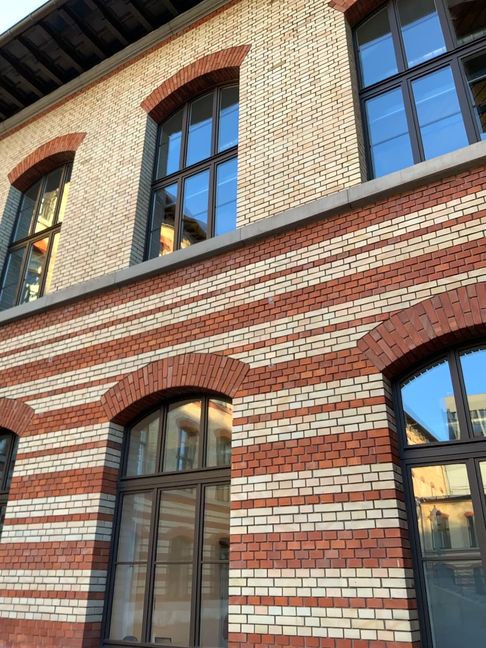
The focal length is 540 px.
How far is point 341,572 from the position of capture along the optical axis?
14.0 feet

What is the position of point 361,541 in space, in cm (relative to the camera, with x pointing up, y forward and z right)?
(-177, 428, 95)

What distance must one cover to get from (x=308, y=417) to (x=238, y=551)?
4.47ft

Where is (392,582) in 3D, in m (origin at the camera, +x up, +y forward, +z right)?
(-1.99, 4.07, 1.13)

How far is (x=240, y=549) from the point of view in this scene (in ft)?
16.0

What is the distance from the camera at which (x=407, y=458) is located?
460 cm

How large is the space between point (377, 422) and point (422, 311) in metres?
1.07

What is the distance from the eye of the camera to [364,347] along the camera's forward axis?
4.92 m

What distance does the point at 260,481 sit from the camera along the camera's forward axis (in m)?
4.98

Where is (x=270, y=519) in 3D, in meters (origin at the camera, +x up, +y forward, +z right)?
(-1.78, 4.79, 0.26)

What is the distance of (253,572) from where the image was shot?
4.71 metres

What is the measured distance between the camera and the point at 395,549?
13.6 ft

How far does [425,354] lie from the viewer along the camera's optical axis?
4785 mm

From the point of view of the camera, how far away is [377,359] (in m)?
4.84
